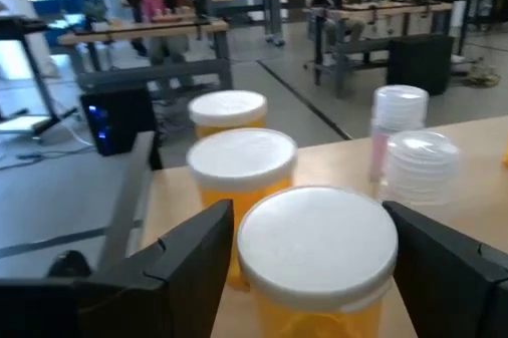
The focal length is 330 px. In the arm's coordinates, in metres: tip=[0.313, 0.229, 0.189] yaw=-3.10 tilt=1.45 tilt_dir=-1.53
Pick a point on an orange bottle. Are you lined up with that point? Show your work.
Orange bottle: at (314, 263)
Where the gripper would land if lowered vertically: (314, 216)
Offset right in the picture ≈ -0.002 m
Offset up in the picture ≈ -0.027 m
Picture right, in the arm's axes = (cos(yaw), sin(yaw)) = (cos(-3.10), sin(-3.10)) = (-0.999, -0.042)
Picture up, in the arm's axes = (-sin(yaw), cos(yaw)) = (0.042, -0.999)
Move = offset right × picture right + offset up × picture up = -0.002 × (-0.999, -0.042) + (-0.027) × (0.042, -0.999) = (0.001, 0.027) m
Target = tip + move = (0.313, 0.229) + (0.001, 0.027) = (0.314, 0.256) m
Length of the move = √(0.001² + 0.027²) = 0.027 m
Lined up (within 0.02 m)? 0.027 ≥ 0.02, so no
